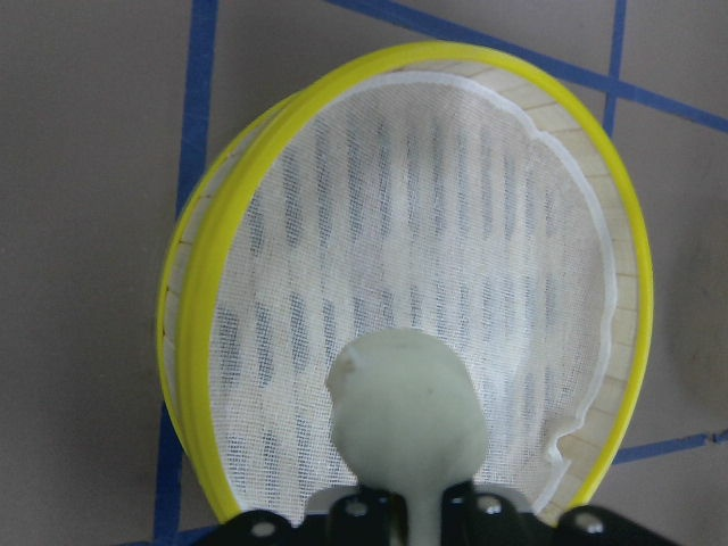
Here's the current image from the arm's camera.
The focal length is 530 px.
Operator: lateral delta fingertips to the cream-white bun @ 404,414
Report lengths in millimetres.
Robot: 3 mm to the left
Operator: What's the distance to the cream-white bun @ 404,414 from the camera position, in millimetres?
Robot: about 136 mm
